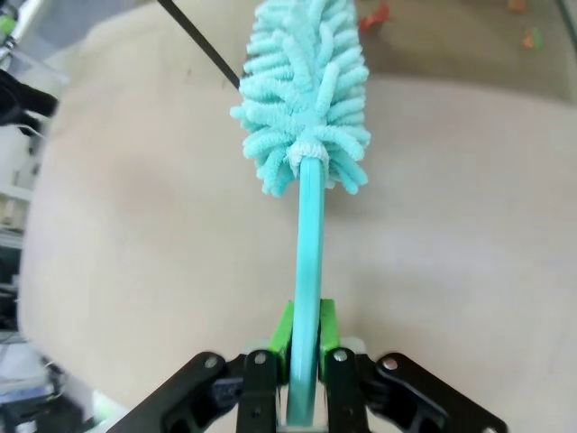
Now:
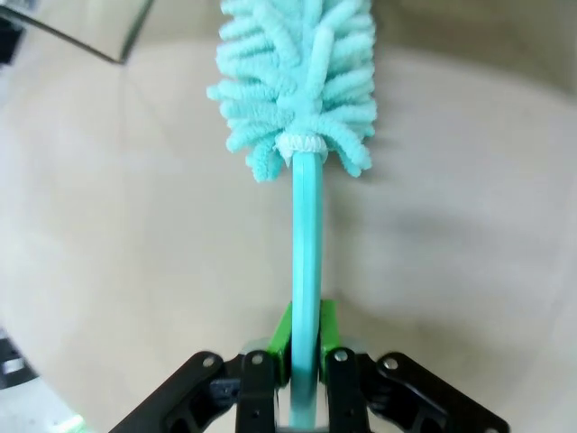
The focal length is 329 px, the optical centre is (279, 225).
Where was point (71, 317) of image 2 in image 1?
[181, 340]
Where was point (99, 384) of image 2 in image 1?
hidden
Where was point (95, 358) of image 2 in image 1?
hidden
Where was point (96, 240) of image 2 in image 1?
[229, 249]
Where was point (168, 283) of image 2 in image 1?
[336, 269]
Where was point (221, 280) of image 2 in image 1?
[396, 253]
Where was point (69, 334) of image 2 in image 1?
[176, 361]
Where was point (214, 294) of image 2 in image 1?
[390, 266]
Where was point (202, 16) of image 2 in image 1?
hidden
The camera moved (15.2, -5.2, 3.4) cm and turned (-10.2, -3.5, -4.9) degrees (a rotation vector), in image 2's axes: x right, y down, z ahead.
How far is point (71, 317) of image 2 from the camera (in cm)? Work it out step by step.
Match in image 1: (181, 340)
Lens distortion: too large to triangulate
Estimated depth ≈ 32.6 cm
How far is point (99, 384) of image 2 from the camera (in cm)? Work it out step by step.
Match in image 1: hidden, so can't triangulate
Estimated depth ≈ 30.4 cm
